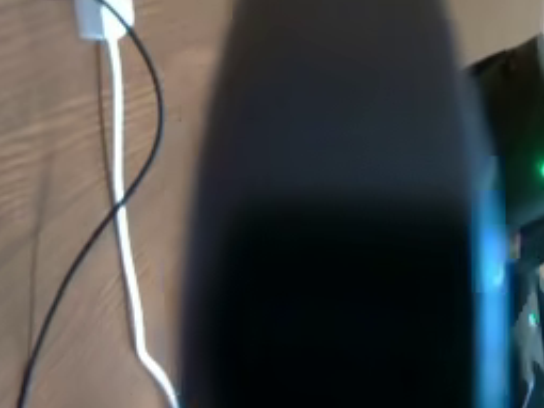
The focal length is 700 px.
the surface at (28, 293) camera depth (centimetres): 49
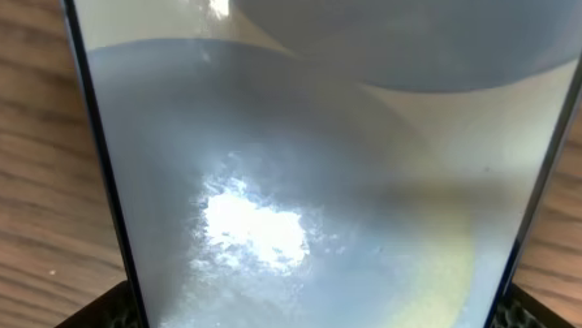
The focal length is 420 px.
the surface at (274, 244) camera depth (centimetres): 8
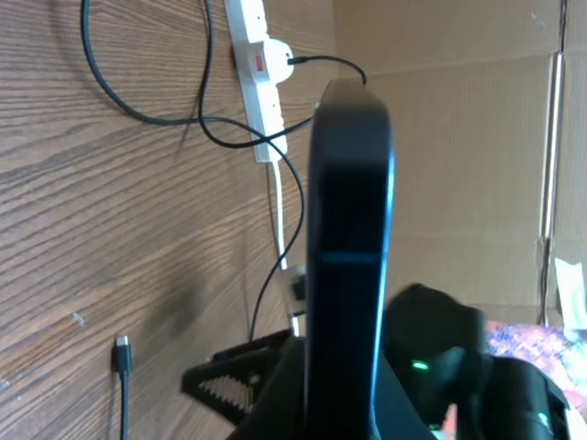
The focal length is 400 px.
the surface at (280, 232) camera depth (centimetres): 60
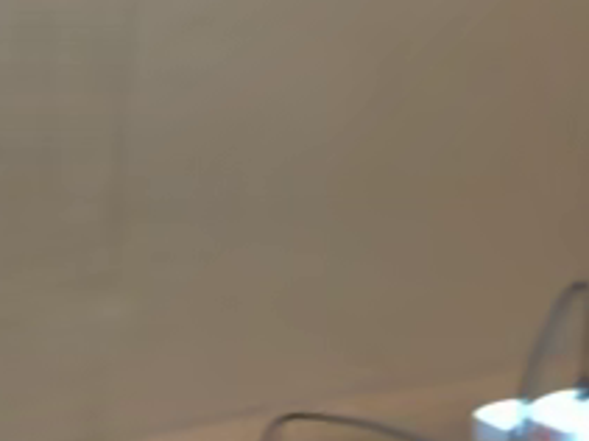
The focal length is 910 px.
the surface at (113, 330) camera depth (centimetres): 70
